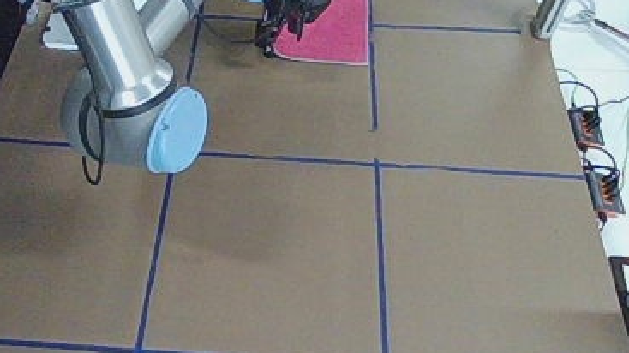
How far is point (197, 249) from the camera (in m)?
1.125
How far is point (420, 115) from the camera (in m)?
1.308
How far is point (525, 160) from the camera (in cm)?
123.8
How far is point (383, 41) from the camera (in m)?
1.427
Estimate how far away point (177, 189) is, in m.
1.197
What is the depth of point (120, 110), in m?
0.799
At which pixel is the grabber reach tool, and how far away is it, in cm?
(578, 9), 162.8 cm
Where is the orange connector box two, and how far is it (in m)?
(602, 180), 1.292 m
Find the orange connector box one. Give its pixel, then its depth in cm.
(587, 124), 137.3 cm
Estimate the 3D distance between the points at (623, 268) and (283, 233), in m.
0.618
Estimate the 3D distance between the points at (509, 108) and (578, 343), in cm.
50.5
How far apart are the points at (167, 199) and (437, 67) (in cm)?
66.7
